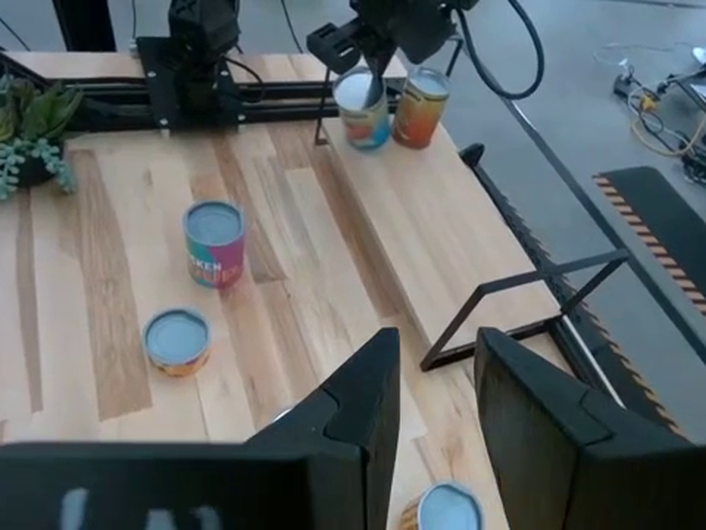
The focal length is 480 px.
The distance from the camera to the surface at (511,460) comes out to 0.08 metres.
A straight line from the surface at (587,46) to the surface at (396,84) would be 3.13 metres long.
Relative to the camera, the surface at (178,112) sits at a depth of 0.71 metres.
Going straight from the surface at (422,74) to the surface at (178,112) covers 0.36 metres.
